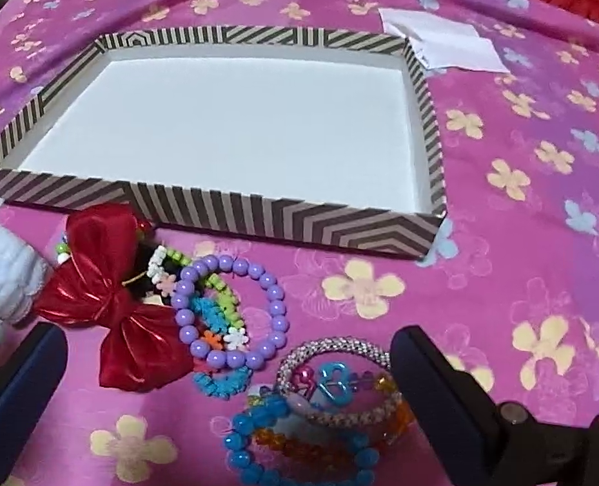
point [421, 238] depth (from camera) (centimetres) ... 21
camera range to point [481, 244] (centimetres) ... 24
estimated 3D distance, point [481, 244] to point [316, 280] (centimetres) ... 11
farther object (point [316, 280] | point [437, 83]) ... point [437, 83]
lens-to-point [150, 25] distance (centimetres) ... 44
point [507, 271] camera depth (centimetres) ... 23
distance camera to point [27, 392] (centimetres) ... 7
